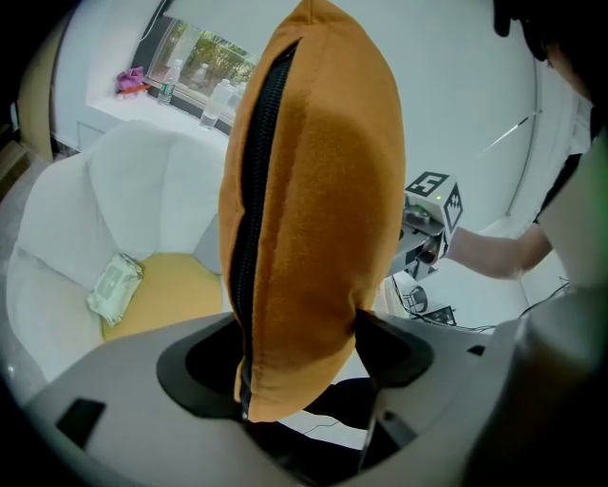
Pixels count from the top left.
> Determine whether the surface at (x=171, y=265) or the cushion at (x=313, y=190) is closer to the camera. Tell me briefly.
The cushion at (x=313, y=190), I think.
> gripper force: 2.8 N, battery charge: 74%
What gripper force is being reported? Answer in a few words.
2.8 N
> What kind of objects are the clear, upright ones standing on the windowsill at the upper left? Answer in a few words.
Plastic bottles
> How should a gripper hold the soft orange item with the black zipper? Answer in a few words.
Gently, avoiding snagging the zipper
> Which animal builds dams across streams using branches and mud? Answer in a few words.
The beaver
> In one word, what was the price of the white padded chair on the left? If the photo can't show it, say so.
Unknown
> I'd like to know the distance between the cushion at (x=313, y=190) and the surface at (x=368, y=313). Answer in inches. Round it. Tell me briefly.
They're about 3 inches apart.
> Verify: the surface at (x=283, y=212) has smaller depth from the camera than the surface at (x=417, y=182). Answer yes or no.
Yes.
